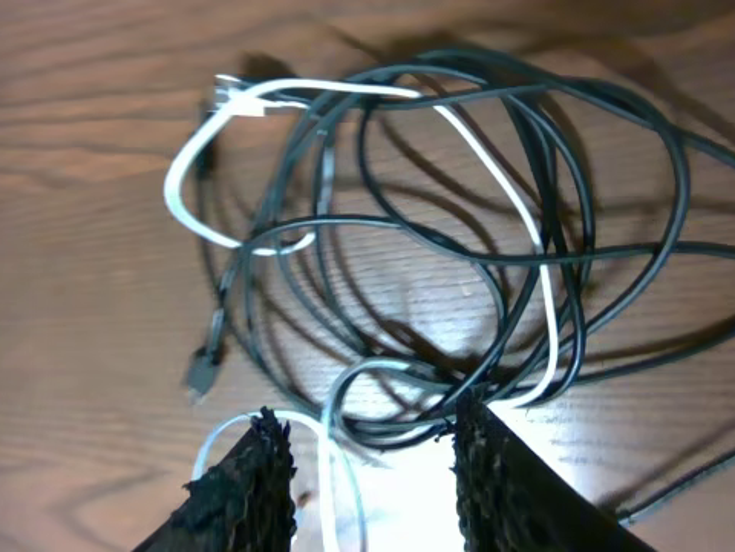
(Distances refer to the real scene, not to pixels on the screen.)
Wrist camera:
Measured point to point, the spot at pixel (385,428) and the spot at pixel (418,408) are 2.1 cm apart.
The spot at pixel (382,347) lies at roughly 24.9 cm from the camera.
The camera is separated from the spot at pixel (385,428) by 25.7 cm.
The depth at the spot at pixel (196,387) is 27.9 cm.
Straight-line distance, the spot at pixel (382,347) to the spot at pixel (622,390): 11.0 cm.
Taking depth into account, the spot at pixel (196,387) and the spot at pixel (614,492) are 22.1 cm apart.
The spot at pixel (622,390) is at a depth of 22.3 cm.
